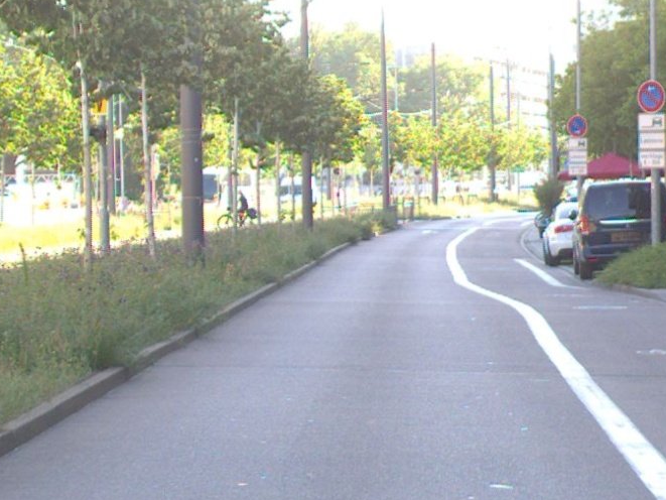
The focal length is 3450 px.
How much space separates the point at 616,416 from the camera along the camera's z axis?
25.8 meters

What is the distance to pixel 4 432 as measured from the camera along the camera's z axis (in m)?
20.7

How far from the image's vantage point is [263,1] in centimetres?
5933

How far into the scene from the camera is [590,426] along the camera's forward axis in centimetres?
2440

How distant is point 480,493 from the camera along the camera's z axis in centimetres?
1862
